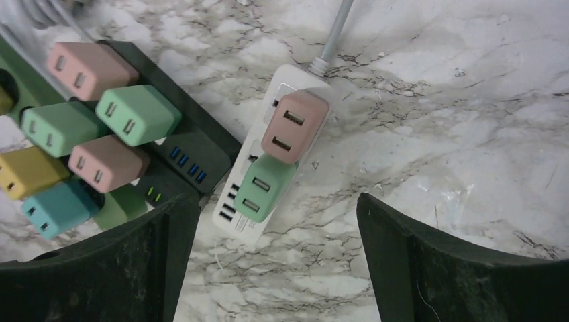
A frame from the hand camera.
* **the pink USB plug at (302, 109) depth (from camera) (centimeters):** 17.1
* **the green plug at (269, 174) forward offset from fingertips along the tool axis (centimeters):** 3.5
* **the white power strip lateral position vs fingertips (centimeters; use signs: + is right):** +0.9
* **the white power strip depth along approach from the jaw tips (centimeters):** 10.2
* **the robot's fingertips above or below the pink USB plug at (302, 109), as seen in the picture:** below
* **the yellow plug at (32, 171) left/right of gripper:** left
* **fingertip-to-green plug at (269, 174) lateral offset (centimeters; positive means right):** -0.6
